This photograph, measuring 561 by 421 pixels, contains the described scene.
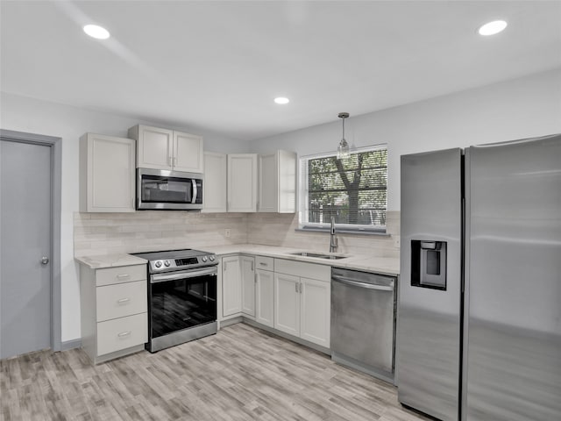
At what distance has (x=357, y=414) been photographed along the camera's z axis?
7.26 ft

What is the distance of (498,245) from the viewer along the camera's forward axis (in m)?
1.90

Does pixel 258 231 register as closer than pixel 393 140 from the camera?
No

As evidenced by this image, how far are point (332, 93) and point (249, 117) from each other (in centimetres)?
113

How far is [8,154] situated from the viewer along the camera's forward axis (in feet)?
9.93

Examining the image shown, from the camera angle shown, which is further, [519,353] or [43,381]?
[43,381]

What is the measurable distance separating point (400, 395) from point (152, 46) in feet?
9.55

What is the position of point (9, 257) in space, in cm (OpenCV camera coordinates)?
(-255, 44, 305)

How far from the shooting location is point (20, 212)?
10.2ft

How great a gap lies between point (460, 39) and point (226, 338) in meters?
3.36

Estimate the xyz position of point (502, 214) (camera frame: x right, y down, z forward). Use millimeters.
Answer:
(1290, 23, 1879)

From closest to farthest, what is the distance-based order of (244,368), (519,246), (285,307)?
(519,246)
(244,368)
(285,307)

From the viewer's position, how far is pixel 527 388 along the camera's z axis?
5.93ft

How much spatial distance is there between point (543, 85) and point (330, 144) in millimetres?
2017

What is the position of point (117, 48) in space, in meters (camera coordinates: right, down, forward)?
(-1.07, -1.06, 2.12)

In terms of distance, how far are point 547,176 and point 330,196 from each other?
240 cm

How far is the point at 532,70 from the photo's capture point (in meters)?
2.44

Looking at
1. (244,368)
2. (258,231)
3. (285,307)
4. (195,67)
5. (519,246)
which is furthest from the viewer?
(258,231)

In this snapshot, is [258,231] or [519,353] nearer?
[519,353]

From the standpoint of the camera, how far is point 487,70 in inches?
96.1

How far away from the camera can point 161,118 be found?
12.2ft

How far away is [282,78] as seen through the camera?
8.53 ft

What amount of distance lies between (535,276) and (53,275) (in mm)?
3896
